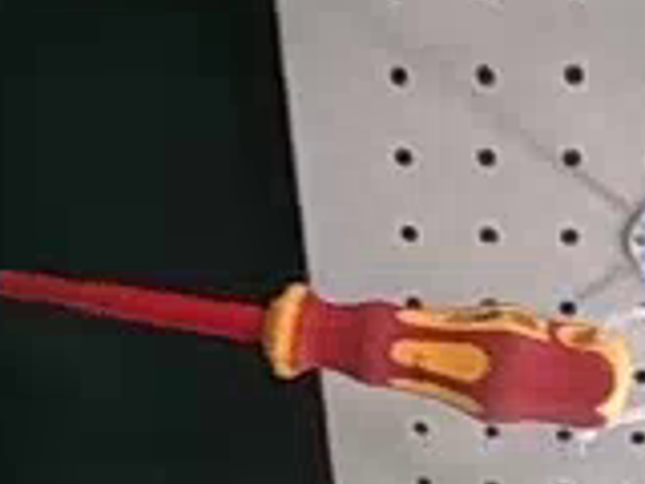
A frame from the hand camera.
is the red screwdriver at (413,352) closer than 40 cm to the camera Yes.
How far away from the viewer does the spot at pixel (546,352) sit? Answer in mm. Close to 225 mm.
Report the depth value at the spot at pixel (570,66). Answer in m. Estimated at 0.28 m.
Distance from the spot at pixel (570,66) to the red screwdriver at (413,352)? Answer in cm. Estimated: 11 cm.
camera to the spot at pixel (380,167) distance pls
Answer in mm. The camera is 308 mm from the spot at pixel (380,167).
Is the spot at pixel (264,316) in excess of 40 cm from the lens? No.
